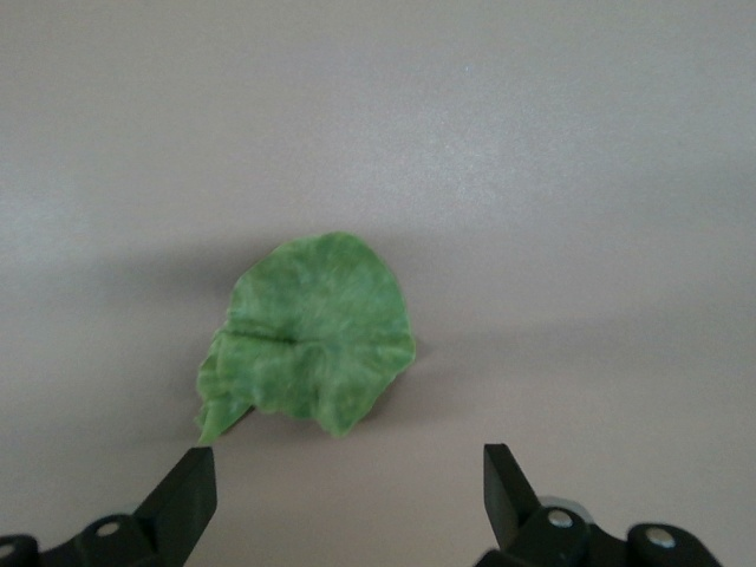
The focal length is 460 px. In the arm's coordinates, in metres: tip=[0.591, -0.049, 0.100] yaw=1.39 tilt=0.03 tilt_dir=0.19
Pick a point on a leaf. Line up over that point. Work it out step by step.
Leaf: at (313, 339)
Where the gripper would land: (358, 365)
Gap right in the picture: about -0.025 m
Gap up in the picture: about 0.015 m
Picture right, in the arm's axes = (cos(yaw), sin(yaw)) = (cos(1.39), sin(1.39)) = (0.180, 0.984)
Picture up, in the arm's axes = (-sin(yaw), cos(yaw)) = (-0.984, 0.180)
Move = gap right * picture right + gap up * picture up = -0.025 * (0.180, 0.984) + 0.015 * (-0.984, 0.180) = (-0.019, -0.022) m
Goal = tip + move = (0.591, -0.049) + (-0.019, -0.022) = (0.572, -0.071) m
Distance to move = sqrt((-0.019)^2 + (-0.022)^2) = 0.029 m
Lined up before moving (within 0.02 m)? 0.029 >= 0.02, so no
